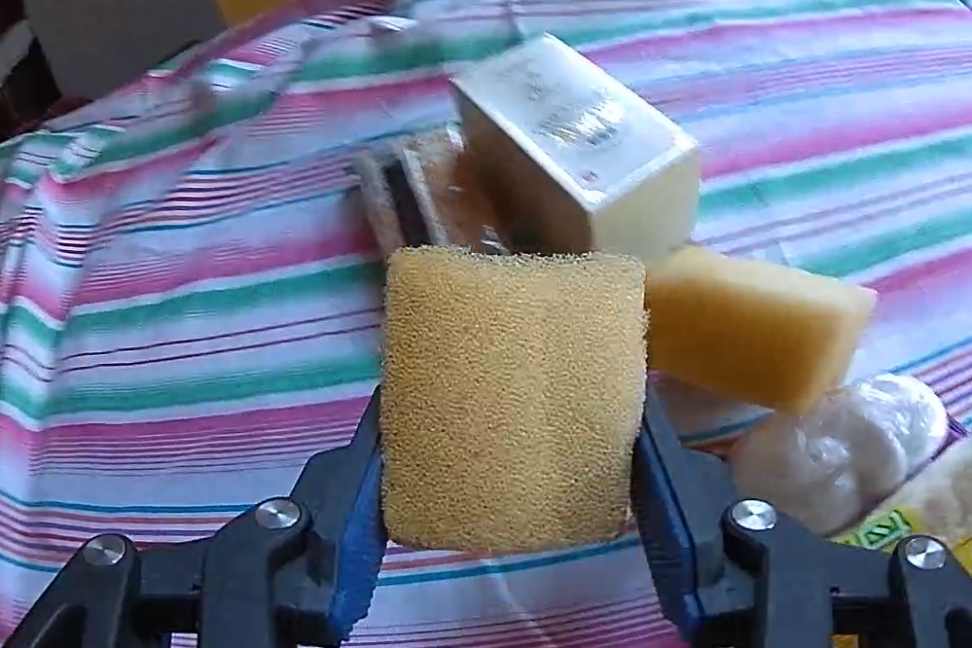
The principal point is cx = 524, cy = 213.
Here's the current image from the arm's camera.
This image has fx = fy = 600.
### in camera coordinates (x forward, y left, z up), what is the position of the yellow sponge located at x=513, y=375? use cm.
(10.1, 0.0, -2.3)

